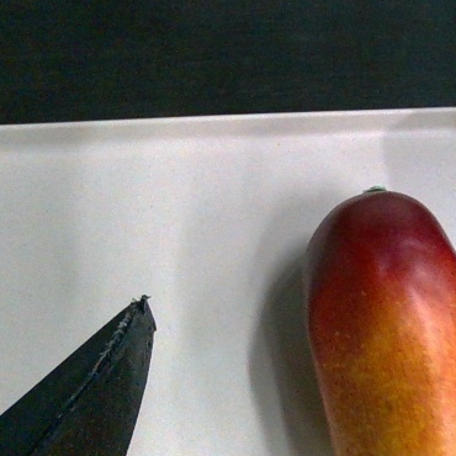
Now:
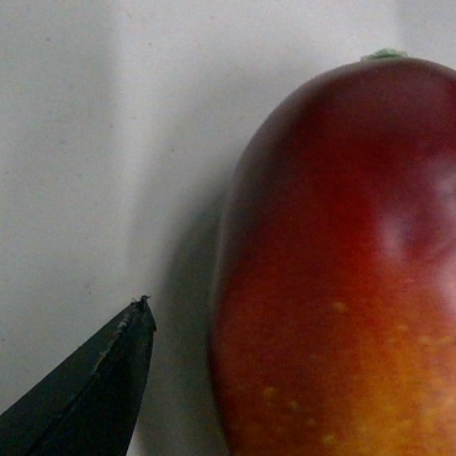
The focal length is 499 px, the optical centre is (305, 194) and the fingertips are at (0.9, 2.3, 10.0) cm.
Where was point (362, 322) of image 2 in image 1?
[372, 298]
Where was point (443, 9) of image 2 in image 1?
[411, 159]
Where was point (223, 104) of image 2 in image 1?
[290, 212]
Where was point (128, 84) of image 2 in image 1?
[239, 202]
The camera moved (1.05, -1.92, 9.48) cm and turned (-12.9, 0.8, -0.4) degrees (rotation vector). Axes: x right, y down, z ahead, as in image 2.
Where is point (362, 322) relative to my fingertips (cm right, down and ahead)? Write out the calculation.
Same point in image 1: (372, 298)
Lens distortion: small
Corrected for the turn = (372, 298) rotated by (12.9, -0.8, 0.4) degrees = (363, 185)
Shift in y = 185 - 322 = -137 px
Pixels from centre = 185 - 194 = -9 px
Depth = (focal length · move down - pixels from centre · move ahead) / shift = (499 · (-1.92) - (-9) · 9.48) / (-137) = (-958.08 - (-85.32)) / (-137) = -872.76 / (-137) = 6.4 cm
Right of the camera = (x - centre x) · depth / focal length = (362 - 305) · 6.4 / 499 = 0.7 cm
Down from the camera = (y - centre y) · depth / focal length = (322 - 194) · 6.4 / 499 = 1.6 cm
From the fingertips = (right, down, depth) - fingertips = (0.7, 1.6, 6.4) - (0.9, 2.3, 10.0) = (-0.2, -0.7, -3.6) cm
Would the fingertips close on that exact spot? no
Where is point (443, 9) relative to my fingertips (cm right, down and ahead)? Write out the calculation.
Same point in image 1: (411, 159)
Lens distortion: small
Corrected for the turn = (411, 159) rotated by (12.9, -0.8, 0.4) degrees = (409, 43)
Shift in x = 409 - 443 = -34 px
Pixels from centre = 409 - 305 = 104 px
Depth = (focal length · move right - pixels from centre · move ahead) / shift = (499 · 1.05 - 104 · 9.48) / (-34) = (523.95 - 985.92) / (-34) = -461.97 / (-34) = 13.6 cm
Right of the camera = (x - centre x) · depth / focal length = (443 - 305) · 13.6 / 499 = 3.8 cm
Down from the camera = (y - centre y) · depth / focal length = (9 - 194) · 13.6 / 499 = -5.0 cm
From the fingertips = (right, down, depth) - fingertips = (3.8, -5.0, 13.6) - (0.9, 2.3, 10.0) = (2.9, -7.3, 3.6) cm
Would the fingertips close on that exact spot? no
